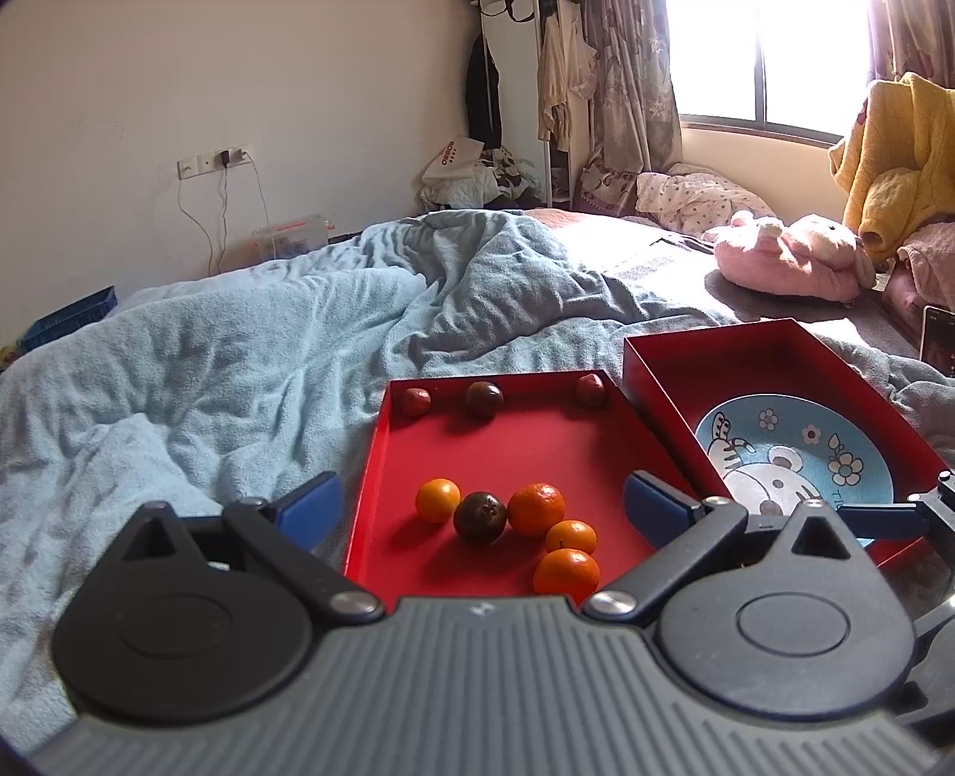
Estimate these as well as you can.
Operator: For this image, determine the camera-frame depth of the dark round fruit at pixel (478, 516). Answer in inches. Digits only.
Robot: 11
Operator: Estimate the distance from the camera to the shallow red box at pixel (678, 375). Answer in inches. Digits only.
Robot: 18
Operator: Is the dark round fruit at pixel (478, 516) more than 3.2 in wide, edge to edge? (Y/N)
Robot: N.
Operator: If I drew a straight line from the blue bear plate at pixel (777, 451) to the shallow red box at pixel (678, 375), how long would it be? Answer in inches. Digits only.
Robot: 6
